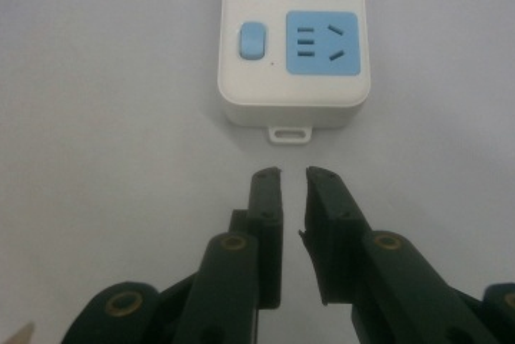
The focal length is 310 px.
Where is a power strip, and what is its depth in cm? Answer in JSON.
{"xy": [293, 79], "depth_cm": 14.2}
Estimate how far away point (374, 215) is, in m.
0.16
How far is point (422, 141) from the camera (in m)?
0.17
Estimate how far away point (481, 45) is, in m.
0.18
